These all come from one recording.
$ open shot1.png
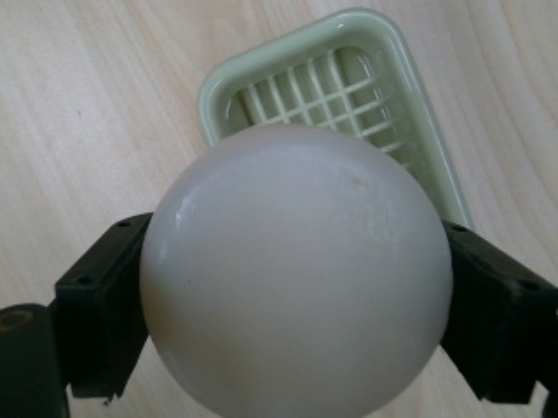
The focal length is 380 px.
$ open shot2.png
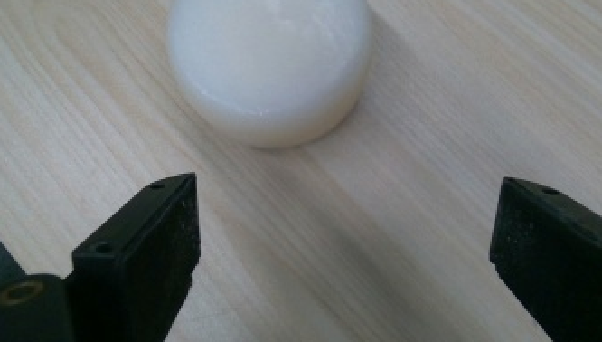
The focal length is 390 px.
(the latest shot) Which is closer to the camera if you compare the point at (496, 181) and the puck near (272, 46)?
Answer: The puck near (272, 46)
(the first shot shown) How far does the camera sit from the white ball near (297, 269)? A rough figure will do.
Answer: About 7 centimeters
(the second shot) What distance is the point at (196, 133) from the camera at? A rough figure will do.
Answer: About 15 centimeters
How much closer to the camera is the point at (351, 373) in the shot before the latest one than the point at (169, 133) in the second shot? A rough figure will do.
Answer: 7 centimeters
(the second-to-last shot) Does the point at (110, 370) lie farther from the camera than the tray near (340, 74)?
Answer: No
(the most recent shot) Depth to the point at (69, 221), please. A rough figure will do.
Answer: About 15 centimeters
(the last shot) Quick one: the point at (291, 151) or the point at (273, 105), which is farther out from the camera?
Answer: The point at (291, 151)
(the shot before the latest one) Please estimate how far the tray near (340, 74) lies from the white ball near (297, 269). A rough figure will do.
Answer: About 11 centimeters
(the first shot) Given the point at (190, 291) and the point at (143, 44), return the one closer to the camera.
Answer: The point at (190, 291)
